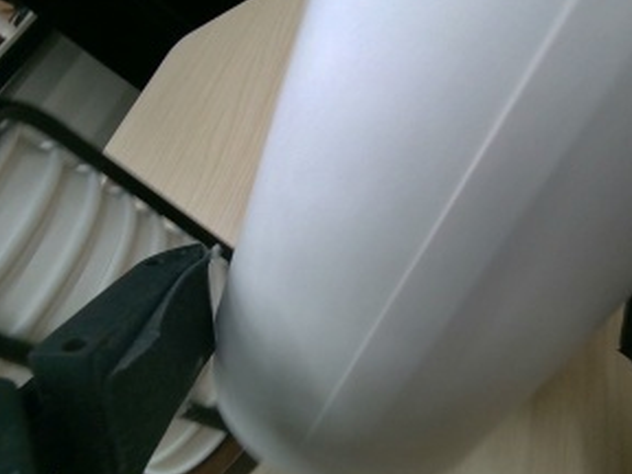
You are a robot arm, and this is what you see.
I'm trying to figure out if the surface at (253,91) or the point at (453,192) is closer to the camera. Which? the point at (453,192)
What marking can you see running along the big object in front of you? A thin, pale straight line runs lengthwise along it.
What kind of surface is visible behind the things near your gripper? It is a light, wood-look surface, like a tabletop.
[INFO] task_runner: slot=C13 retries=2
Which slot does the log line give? The log line gives slot C13.
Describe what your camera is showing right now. A large, smooth white rounded object fills much of the view beside a dark gripper finger, with a black-rimmed rack or basket holding white curved shapes on the left and a light wood-look surface behind.
